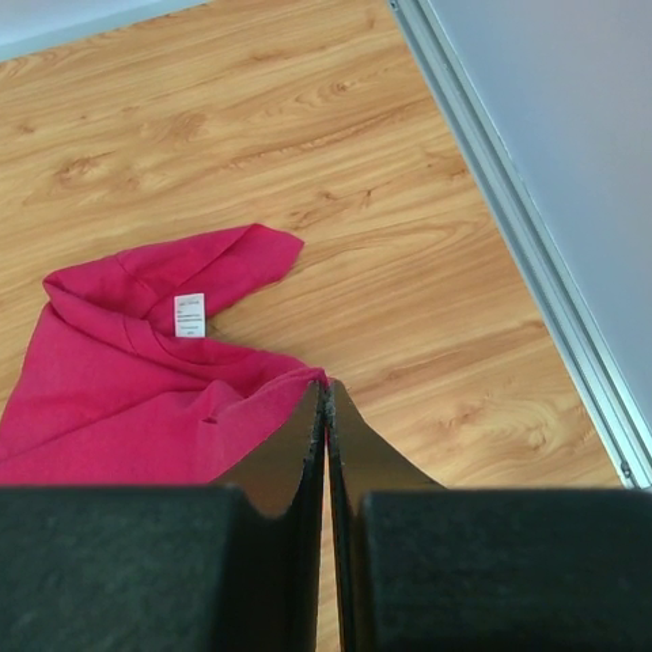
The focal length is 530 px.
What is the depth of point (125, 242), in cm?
48.8
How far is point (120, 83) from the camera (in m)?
0.534
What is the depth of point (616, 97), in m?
0.393
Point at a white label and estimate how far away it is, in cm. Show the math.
Position in the image: (189, 304)
Opposite edges: (189, 295), (189, 337)
Span in the image = 337 − 295 = 42 px
True span ≈ 3.5 cm
Depth = focal length × true span ÷ span in the image = 530 × 3.5 ÷ 42 = 44.2 cm
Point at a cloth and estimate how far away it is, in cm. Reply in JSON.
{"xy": [120, 401], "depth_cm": 42.9}
